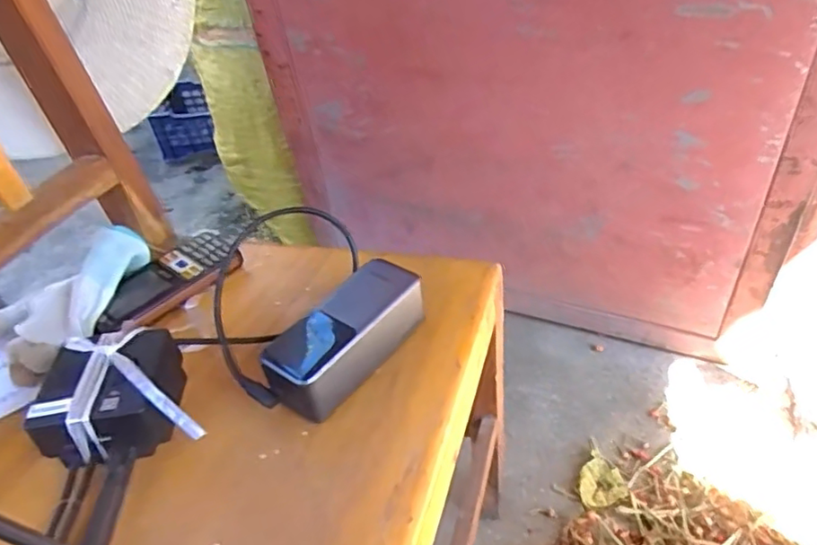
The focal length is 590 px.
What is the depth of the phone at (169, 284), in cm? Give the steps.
Edge pixels: (94, 332), (234, 235)
Physical size parallel to the image plane ≈ 15.5 cm
Size in pixels = √((234 − 94)² + (332 − 235)²) = 170 px
Depth = focal length × physical size ÷ size in pixels = 590 × 15.5 ÷ 170 = 53.8 cm
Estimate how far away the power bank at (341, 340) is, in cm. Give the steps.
Edge pixels: (280, 402), (413, 273)
Physical size parallel to the image plane ≈ 14.6 cm
Size in pixels = √((413 − 280)² + (402 − 273)²) = 185 px
Depth = focal length × physical size ÷ size in pixels = 590 × 14.6 ÷ 185 = 46.6 cm
